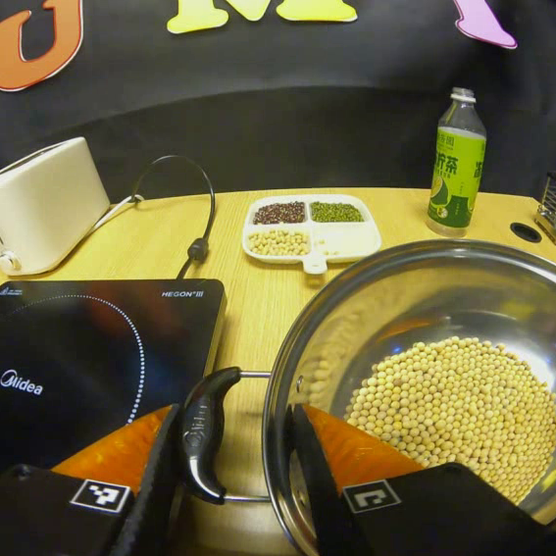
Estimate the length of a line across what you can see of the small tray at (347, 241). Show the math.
Actual size ~ 14.9 cm
Edges: (242, 234), (379, 234)
Size in the image = 379 - 242 = 137 px
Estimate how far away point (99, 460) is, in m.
0.086
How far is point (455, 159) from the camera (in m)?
0.246
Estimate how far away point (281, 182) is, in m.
0.553
